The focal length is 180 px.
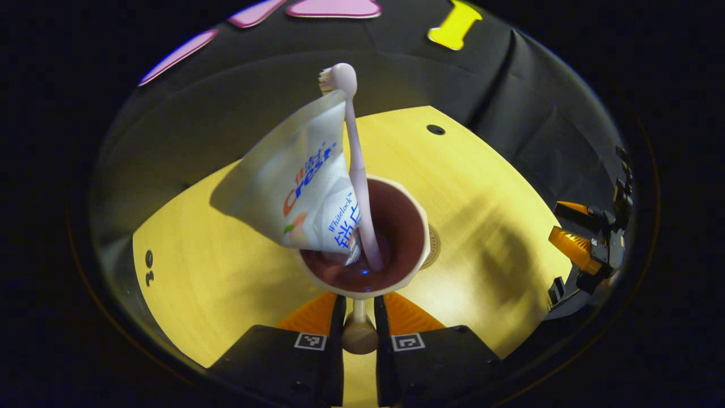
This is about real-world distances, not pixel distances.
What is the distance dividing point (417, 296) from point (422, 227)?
18.2cm

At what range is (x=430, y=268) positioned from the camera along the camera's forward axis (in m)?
0.25

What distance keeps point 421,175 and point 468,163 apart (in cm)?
15.6

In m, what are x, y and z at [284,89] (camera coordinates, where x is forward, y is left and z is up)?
(0.219, 0.129, 0.228)

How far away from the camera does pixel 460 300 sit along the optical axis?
8.57 inches

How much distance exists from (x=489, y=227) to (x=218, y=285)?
0.50 meters

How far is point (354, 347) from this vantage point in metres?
0.07

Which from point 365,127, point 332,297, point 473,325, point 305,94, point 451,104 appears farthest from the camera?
point 451,104

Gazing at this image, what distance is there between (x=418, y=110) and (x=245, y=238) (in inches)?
23.15

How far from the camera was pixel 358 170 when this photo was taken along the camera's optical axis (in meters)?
0.10

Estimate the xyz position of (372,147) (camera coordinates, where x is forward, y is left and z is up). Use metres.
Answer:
(0.368, -0.022, 0.152)

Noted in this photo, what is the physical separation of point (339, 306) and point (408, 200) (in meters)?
0.09

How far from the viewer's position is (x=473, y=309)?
208mm

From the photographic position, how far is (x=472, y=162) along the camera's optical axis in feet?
1.23

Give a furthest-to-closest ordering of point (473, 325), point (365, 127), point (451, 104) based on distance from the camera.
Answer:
1. point (451, 104)
2. point (365, 127)
3. point (473, 325)

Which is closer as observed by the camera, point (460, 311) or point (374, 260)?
point (374, 260)

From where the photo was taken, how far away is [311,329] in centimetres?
7.2

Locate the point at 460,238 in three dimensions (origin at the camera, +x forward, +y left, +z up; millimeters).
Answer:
(274, -169, -56)

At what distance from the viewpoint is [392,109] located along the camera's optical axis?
430 mm

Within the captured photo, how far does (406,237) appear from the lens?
11.6 cm

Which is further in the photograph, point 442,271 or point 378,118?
point 378,118

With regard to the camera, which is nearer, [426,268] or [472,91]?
[426,268]

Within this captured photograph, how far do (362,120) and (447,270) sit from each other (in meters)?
0.42
